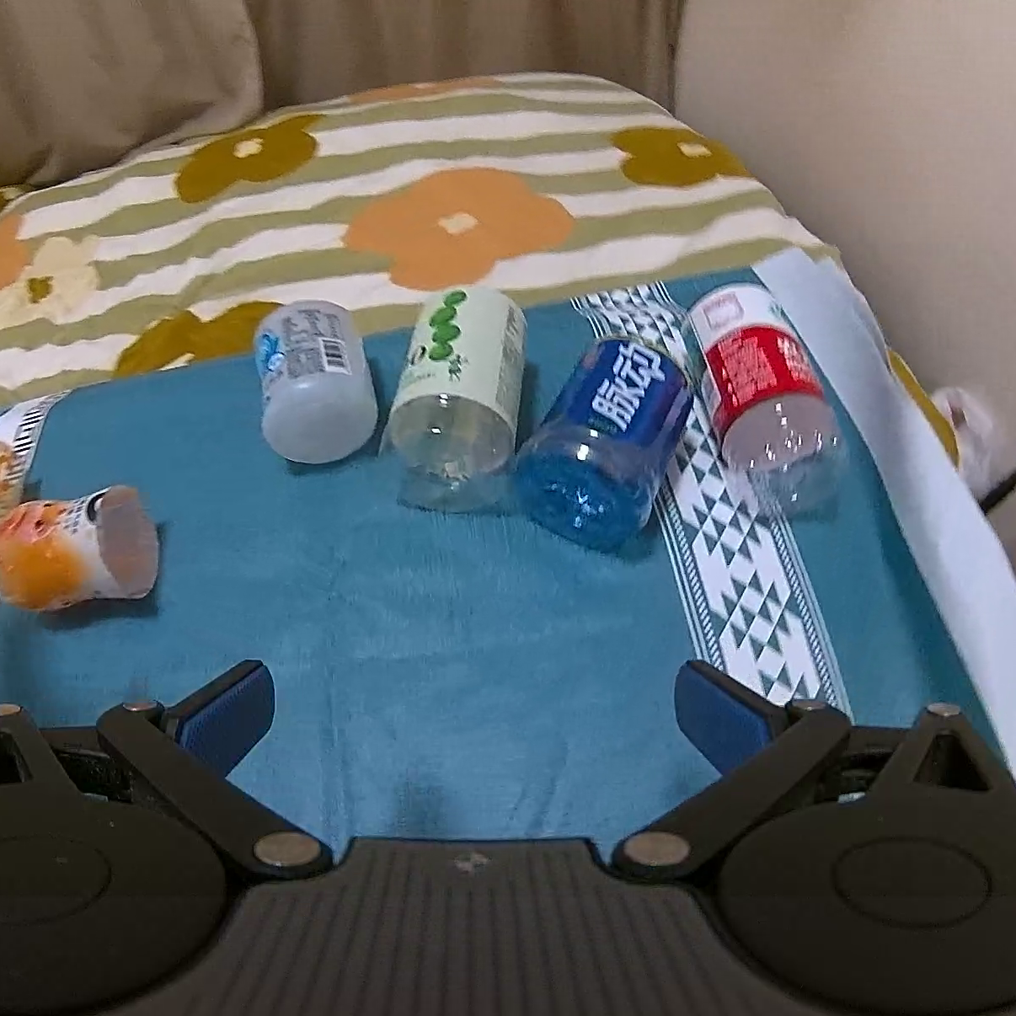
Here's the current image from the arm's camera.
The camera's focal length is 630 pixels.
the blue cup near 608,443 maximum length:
10.1 cm
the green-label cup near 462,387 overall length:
11.8 cm
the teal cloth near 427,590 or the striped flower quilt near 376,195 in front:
The teal cloth
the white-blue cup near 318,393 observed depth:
29.5 cm
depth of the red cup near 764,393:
27.6 cm
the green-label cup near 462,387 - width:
5.8 cm
